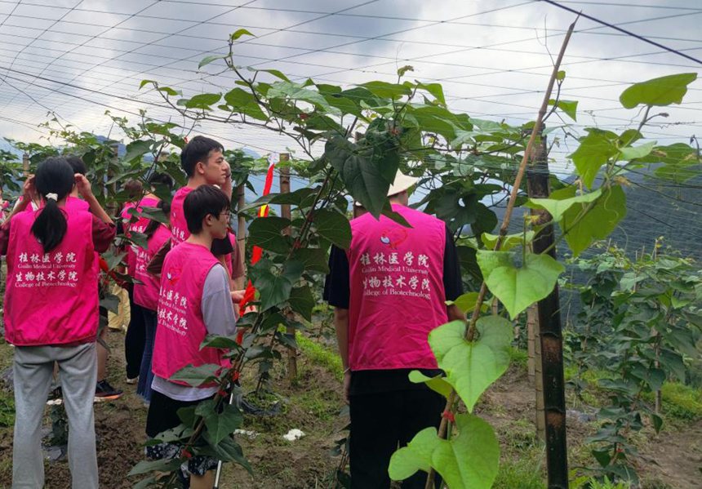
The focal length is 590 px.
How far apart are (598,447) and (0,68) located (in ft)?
17.3

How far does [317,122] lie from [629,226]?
4.69m

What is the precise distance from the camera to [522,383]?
5.48m

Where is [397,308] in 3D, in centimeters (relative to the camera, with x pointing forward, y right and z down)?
(208, 16, 22)

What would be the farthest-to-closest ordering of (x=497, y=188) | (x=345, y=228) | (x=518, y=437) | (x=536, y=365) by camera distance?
(x=518, y=437)
(x=536, y=365)
(x=497, y=188)
(x=345, y=228)

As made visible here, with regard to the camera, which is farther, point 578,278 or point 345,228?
point 578,278

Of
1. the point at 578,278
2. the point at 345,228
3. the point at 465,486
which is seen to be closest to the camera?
the point at 465,486

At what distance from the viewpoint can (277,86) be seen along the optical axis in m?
1.43

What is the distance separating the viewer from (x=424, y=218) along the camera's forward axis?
2.16 metres

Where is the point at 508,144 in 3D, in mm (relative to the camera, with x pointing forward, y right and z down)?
(1782, 477, -303)

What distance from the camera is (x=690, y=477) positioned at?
3787 mm

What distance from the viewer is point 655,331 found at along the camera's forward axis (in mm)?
3297

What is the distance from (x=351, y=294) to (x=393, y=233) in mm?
279

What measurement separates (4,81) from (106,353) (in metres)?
2.51

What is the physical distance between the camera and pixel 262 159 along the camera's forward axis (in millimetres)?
5332

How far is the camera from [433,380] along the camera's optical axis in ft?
3.18

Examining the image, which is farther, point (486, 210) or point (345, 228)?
point (486, 210)

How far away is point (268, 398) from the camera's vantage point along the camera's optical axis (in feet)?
13.7

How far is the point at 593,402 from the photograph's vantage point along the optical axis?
5.11m

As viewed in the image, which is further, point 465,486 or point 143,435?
point 143,435

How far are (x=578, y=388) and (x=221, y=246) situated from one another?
9.24 feet

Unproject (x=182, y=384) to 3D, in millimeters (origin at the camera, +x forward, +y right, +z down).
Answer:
(2236, -638, 529)

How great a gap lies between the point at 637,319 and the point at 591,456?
1073 millimetres
